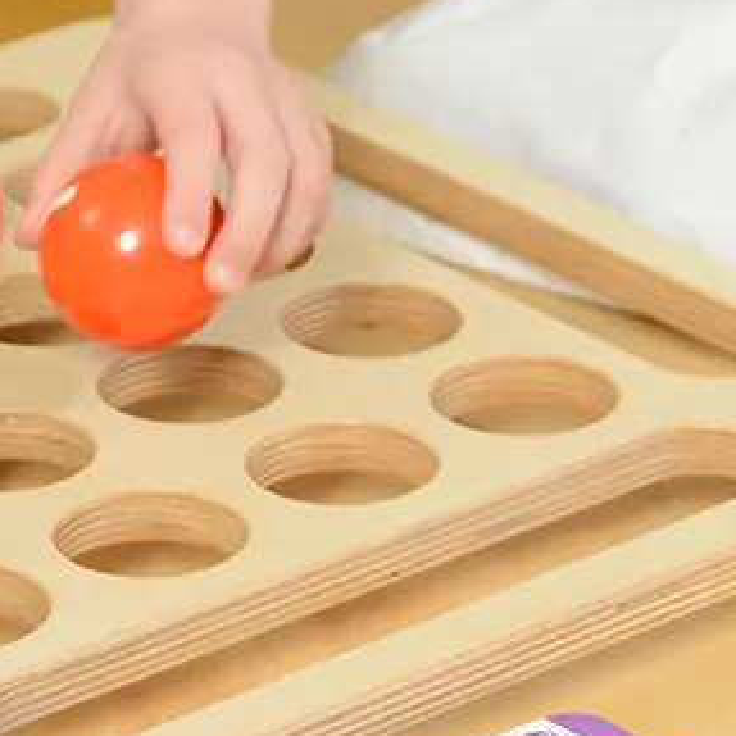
### How far are the point at <644, 496> and the point at <439, 91> from each other? In m, please. No need to be exact.
0.2 meters

### How far are the point at <573, 155> and the orange plastic ball seen at <124, 257> from each other? In m, please. No need to be exact.
0.2 meters

### what is distance of the orange plastic ball seen at <124, 257> to the camera
In m, please. No need to be exact.
1.4 meters

